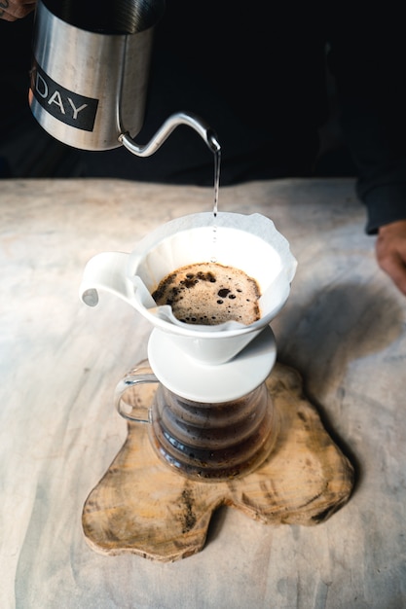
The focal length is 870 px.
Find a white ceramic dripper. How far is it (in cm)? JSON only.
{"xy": [199, 344], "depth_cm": 56.3}
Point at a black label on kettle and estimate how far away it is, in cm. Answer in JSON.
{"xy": [63, 101], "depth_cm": 59.2}
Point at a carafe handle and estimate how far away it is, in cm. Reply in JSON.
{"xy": [134, 395], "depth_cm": 68.2}
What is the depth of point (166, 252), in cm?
60.9
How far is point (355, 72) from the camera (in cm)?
86.6
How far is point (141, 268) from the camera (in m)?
0.597
